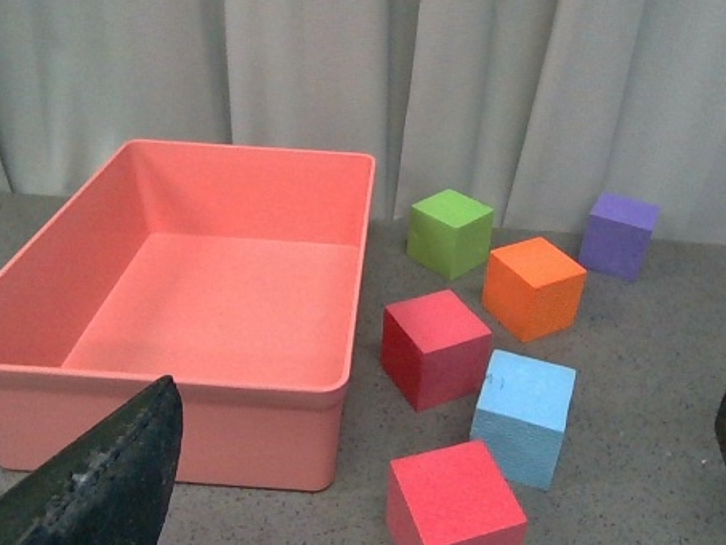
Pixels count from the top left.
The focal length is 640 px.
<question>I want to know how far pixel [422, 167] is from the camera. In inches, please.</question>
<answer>27.3</answer>
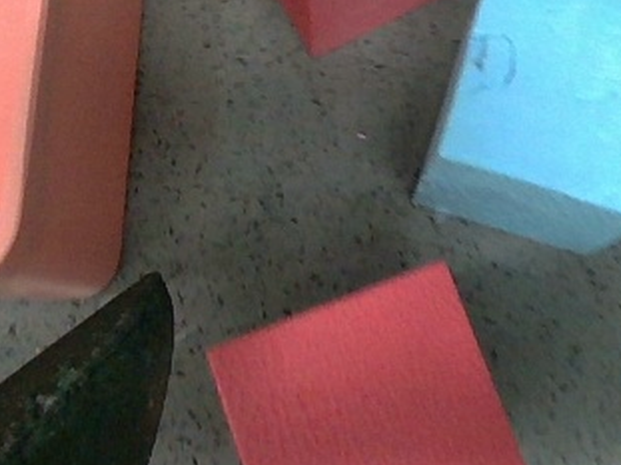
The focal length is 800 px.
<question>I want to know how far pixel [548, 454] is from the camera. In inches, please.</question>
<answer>9.2</answer>
